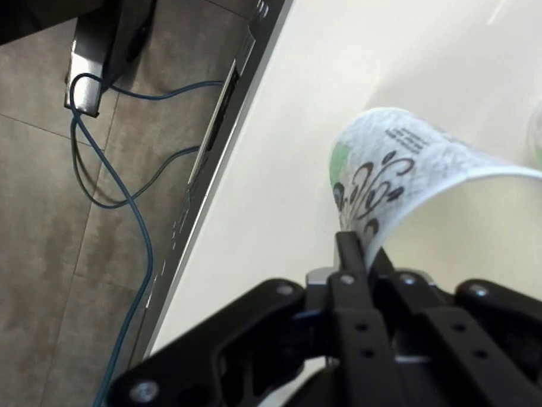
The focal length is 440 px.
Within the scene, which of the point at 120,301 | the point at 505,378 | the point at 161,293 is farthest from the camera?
the point at 120,301

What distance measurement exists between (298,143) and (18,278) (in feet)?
4.413

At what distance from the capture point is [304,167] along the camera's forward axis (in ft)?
0.962

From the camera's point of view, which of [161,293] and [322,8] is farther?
[161,293]

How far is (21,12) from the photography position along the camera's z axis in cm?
48.0

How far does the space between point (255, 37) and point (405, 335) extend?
251 millimetres

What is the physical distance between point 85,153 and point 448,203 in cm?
110.4

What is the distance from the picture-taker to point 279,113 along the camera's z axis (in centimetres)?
27.3

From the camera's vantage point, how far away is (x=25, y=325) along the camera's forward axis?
1.438 meters

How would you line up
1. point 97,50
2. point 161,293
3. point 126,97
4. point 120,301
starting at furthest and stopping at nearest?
point 120,301
point 126,97
point 97,50
point 161,293

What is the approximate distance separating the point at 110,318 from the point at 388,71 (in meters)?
1.397

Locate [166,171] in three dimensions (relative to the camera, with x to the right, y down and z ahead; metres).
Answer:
(-0.280, -0.087, 1.174)

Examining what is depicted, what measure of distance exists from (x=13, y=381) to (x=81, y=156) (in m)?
0.961

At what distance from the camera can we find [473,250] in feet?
0.653

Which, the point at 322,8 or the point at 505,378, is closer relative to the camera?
the point at 505,378

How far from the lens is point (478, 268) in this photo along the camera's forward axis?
19.7 cm

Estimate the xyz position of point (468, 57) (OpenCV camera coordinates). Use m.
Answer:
(0.118, -0.087, 0.258)

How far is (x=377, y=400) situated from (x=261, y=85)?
21.7 centimetres

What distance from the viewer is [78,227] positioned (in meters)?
1.259

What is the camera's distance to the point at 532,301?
11.5 cm

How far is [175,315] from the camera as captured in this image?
0.358 meters

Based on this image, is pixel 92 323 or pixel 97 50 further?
pixel 92 323

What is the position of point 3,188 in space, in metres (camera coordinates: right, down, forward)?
(-0.718, -0.041, 1.189)
